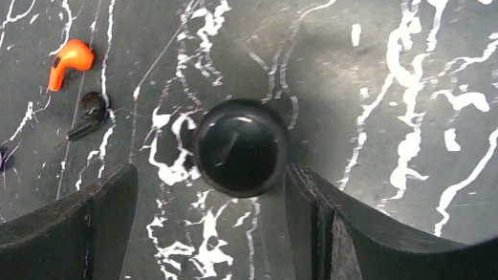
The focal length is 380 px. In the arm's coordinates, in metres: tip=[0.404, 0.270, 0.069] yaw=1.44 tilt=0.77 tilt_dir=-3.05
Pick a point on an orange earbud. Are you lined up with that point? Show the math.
Orange earbud: at (75, 56)
Spot straight below the gripper: (225, 155)
Error right in the image ~ -0.079 m
Error up in the image ~ 0.046 m
Image right, in the arm's axes = (cos(yaw), sin(yaw)) = (cos(1.44), sin(1.44)) = (0.130, 0.991)
Image up, in the arm's axes = (-sin(yaw), cos(yaw)) = (-0.991, 0.130)
Move = error right * image right + error up * image up = -0.079 * (0.130, 0.991) + 0.046 * (-0.991, 0.130) = (-0.056, -0.072) m
New position = tip + move = (0.404, 0.270) + (-0.056, -0.072) = (0.348, 0.198) m
Distance to move = sqrt((-0.056)**2 + (-0.072)**2) = 0.091 m
Lined up (within 0.02 m)? 0.091 >= 0.02, so no
